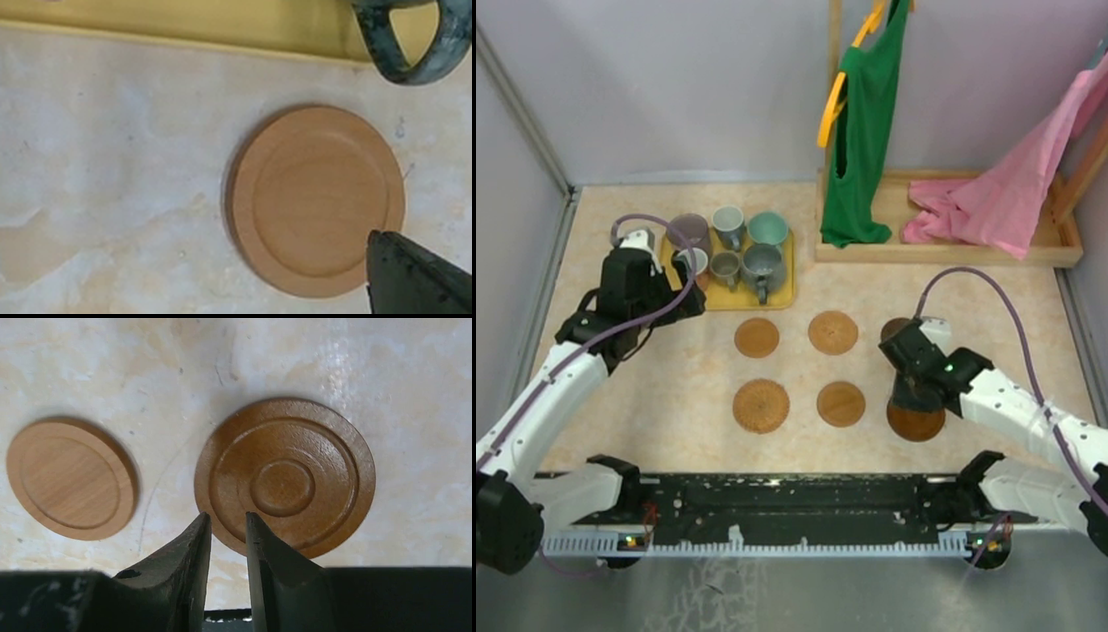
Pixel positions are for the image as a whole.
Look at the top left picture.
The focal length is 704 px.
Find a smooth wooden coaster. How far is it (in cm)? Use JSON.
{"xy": [315, 200], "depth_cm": 32.7}
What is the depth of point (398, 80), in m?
0.29
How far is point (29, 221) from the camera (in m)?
0.30
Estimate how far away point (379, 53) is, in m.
0.30
